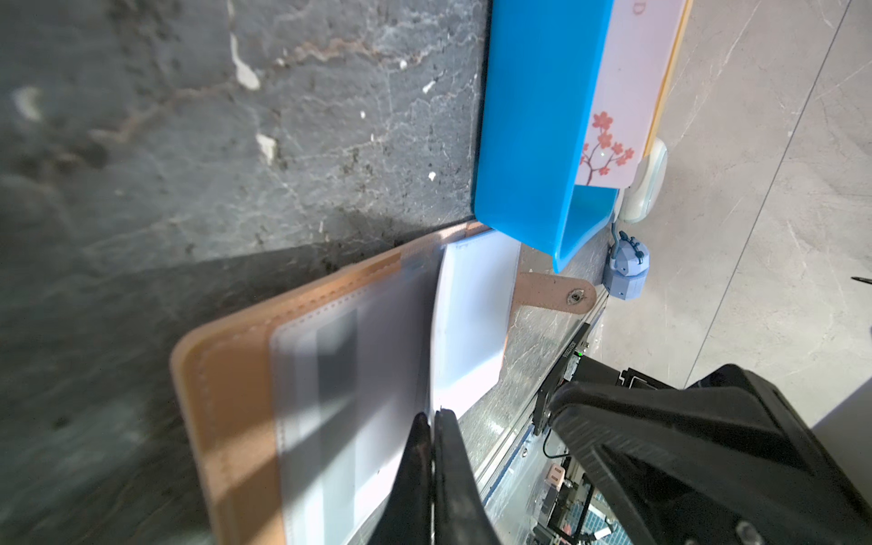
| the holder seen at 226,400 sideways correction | 45 mm left |
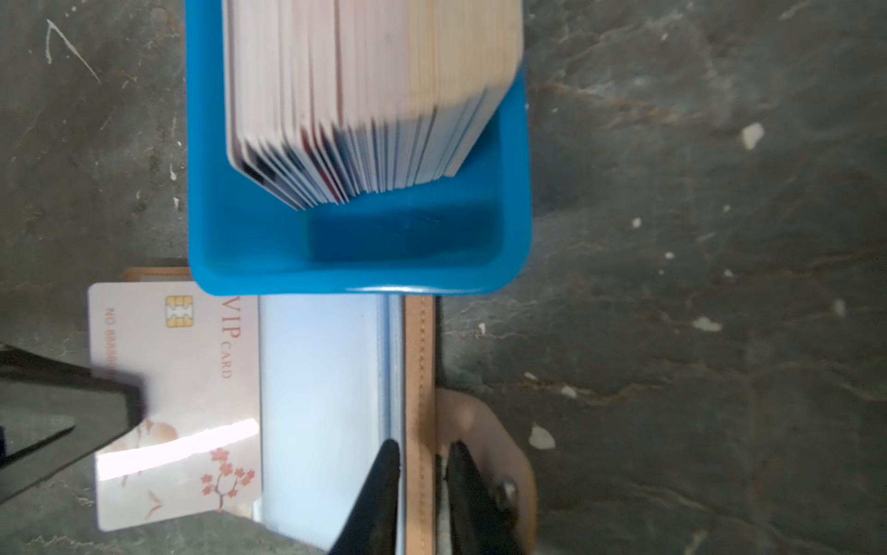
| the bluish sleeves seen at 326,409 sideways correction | 41 mm left |
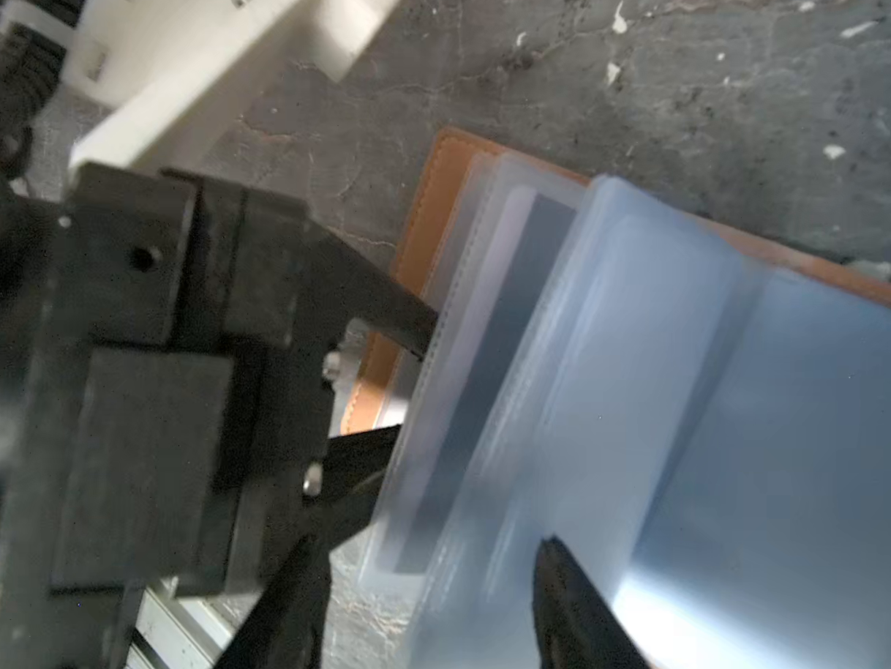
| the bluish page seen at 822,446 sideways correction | 86 mm right |
